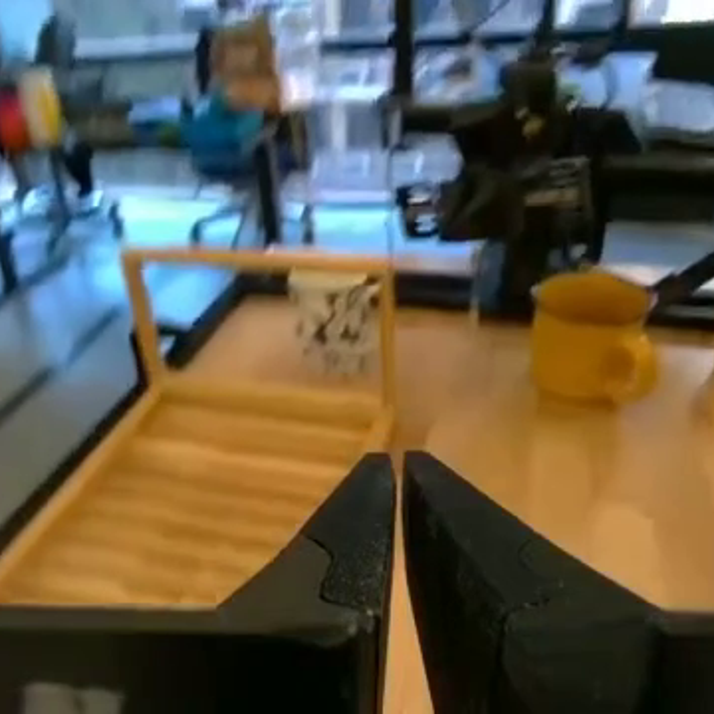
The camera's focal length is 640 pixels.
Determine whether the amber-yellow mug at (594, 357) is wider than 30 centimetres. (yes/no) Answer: no
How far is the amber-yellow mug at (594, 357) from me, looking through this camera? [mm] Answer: 601 millimetres
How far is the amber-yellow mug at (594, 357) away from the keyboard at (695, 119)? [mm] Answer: 804 millimetres
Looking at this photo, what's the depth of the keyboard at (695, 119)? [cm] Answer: 114.3 centimetres
